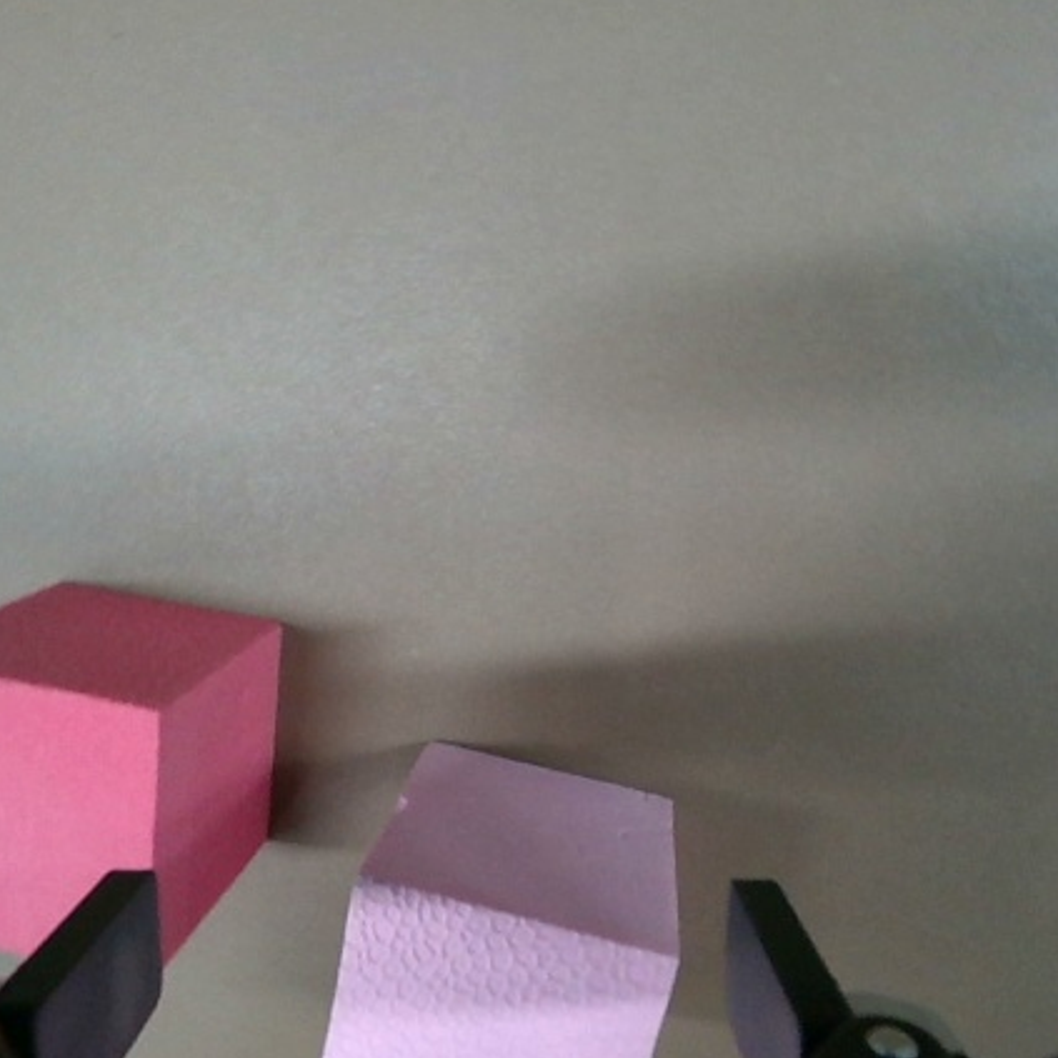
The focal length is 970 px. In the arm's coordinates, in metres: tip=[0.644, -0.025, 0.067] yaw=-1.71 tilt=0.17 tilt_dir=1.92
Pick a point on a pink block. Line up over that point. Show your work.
Pink block: at (498, 979)
Going straight down, the gripper lands at: (466, 874)
Offset right in the image ≈ 0.007 m
Offset up in the image ≈ -0.016 m
Image right, in the arm's axes = (cos(yaw), sin(yaw)) = (cos(-1.71), sin(-1.71)) = (-0.139, -0.990)
Image up, in the arm's axes = (-sin(yaw), cos(yaw)) = (0.990, -0.139)
Move = offset right × image right + offset up × image up = 0.007 × (-0.139, -0.990) + (-0.016) × (0.990, -0.139) = (-0.017, -0.005) m
New position = tip + move = (0.644, -0.025) + (-0.017, -0.005) = (0.627, -0.030) m
Distance to move = √((-0.017)² + (-0.005)²) = 0.018 m
Lined up before moving (within 0.02 m)? 0.018 < 0.02, so yes
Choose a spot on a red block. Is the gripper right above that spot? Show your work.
Red block: at (73, 769)
Going straight down, the gripper lands at: (466, 874)
Offset right in the image ≈ -0.074 m
Offset up in the image ≈ 0.021 m
Image right, in the arm's axes = (cos(yaw), sin(yaw)) = (cos(-1.71), sin(-1.71)) = (-0.139, -0.990)
Image up, in the arm's axes = (-sin(yaw), cos(yaw)) = (0.990, -0.139)
Move = offset right × image right + offset up × image up = -0.074 × (-0.139, -0.990) + 0.021 × (0.990, -0.139) = (0.031, 0.070) m
New position = tip + move = (0.644, -0.025) + (0.031, 0.070) = (0.675, 0.045) m
Distance to move = √(0.031² + 0.070²) = 0.077 m
Lined up (within 0.02 m)? 0.077 ≥ 0.02, so no
